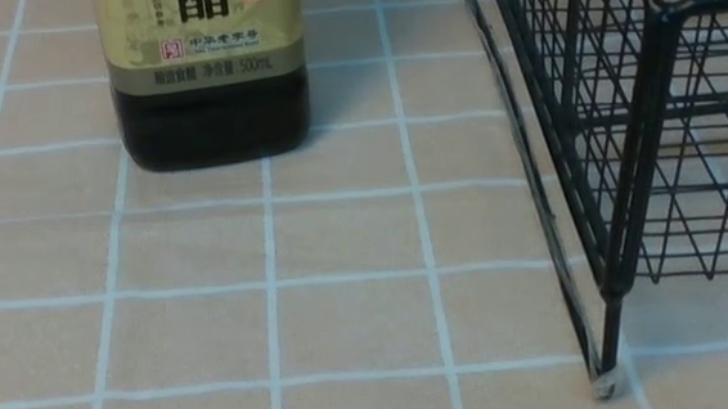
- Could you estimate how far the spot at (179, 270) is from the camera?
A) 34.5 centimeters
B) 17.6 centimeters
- A)
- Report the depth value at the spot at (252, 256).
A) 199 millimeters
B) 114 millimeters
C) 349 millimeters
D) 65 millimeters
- C)
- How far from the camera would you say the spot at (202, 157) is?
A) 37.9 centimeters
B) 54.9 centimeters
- A)
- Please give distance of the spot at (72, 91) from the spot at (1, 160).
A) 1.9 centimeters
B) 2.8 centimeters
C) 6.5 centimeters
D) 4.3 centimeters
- D)
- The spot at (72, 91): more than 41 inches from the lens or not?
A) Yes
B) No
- B)
